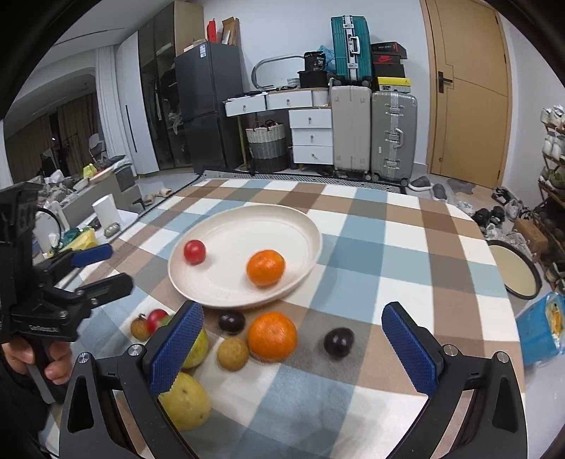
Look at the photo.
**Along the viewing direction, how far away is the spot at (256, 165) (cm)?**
Estimated at 208 centimetres.

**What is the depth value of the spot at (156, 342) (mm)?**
That's 67 millimetres.

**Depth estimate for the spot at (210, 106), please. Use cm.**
Estimated at 175 centimetres.

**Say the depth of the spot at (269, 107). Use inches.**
Depth: 66 inches.

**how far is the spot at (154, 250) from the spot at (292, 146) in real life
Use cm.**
195 centimetres or so.

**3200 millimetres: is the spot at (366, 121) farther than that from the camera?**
no

